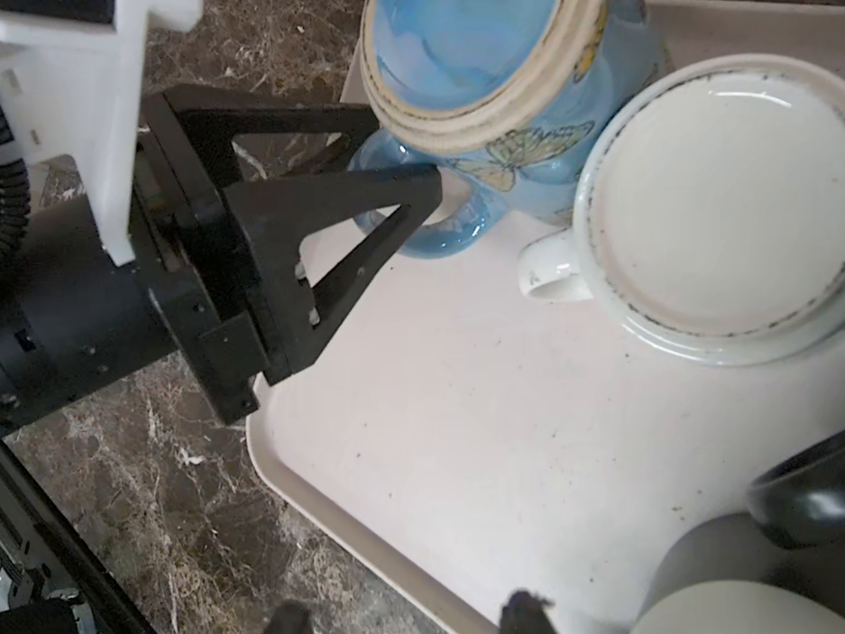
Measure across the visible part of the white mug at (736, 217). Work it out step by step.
Physical size ≈ 7.9 cm
Edge pixels: (706, 363), (770, 55)
Size in the image = √((770 − 706)² + (363 − 55)²) = 315 px
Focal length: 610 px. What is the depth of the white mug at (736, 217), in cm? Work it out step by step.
Depth = focal length × physical size / size in the image = 610 × 7.9 / 315 = 15.3 cm
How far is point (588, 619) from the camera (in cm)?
24.7
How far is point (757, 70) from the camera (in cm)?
16.3
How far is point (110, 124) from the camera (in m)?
0.151
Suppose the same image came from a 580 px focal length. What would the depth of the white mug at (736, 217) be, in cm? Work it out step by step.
Depth = focal length × physical size / size in the image = 580 × 7.9 / 315 = 14.5 cm
